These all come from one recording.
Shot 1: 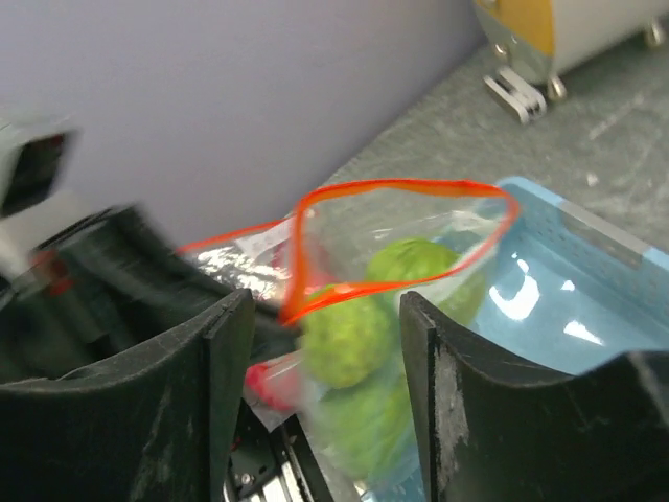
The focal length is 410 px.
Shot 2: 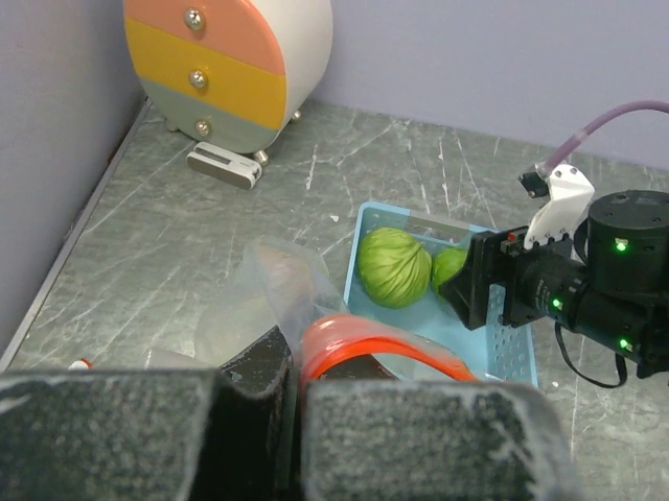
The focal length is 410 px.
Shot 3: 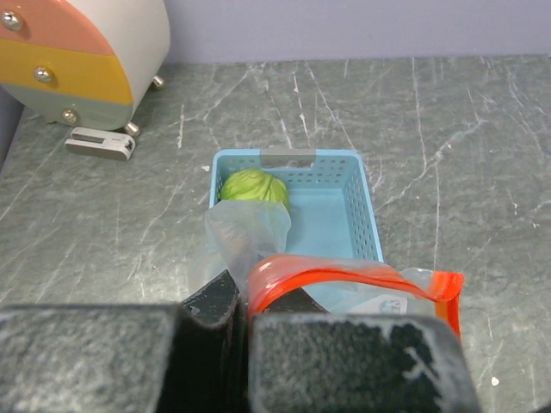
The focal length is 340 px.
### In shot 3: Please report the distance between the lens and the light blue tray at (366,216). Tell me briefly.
The light blue tray at (366,216) sits about 44.1 cm away.

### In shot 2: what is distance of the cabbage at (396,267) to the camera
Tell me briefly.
Close to 46.6 cm.

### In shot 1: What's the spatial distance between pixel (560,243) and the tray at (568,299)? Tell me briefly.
They're about 5.7 cm apart.

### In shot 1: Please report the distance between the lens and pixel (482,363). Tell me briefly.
It's 8.1 cm away.

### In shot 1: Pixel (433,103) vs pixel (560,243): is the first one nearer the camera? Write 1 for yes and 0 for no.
0

